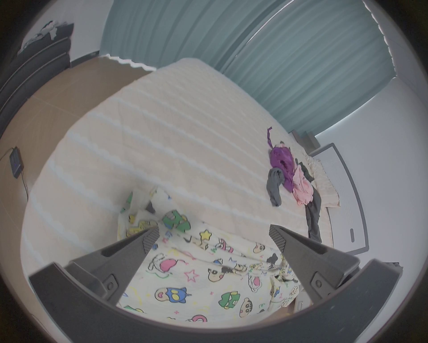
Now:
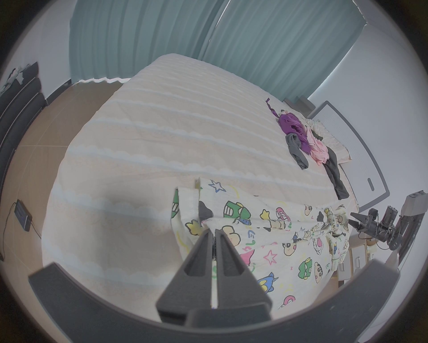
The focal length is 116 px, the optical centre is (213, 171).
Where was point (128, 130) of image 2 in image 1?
[116, 132]
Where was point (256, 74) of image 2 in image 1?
[271, 99]
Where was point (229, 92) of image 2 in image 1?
[229, 113]
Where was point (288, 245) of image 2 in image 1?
[214, 272]
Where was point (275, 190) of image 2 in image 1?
[227, 220]
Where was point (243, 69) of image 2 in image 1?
[259, 92]
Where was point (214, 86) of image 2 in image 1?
[216, 104]
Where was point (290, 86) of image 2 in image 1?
[301, 119]
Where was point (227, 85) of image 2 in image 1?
[232, 105]
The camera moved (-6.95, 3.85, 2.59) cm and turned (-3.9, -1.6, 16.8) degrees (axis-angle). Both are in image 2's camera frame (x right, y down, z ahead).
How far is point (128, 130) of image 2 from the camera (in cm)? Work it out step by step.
Same point in image 1: (116, 132)
Lens distortion: too large to triangulate
Depth ≈ 17.1 cm
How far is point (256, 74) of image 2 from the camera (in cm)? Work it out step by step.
Same point in image 1: (271, 99)
Lens distortion: too large to triangulate
Depth ≈ 109.3 cm
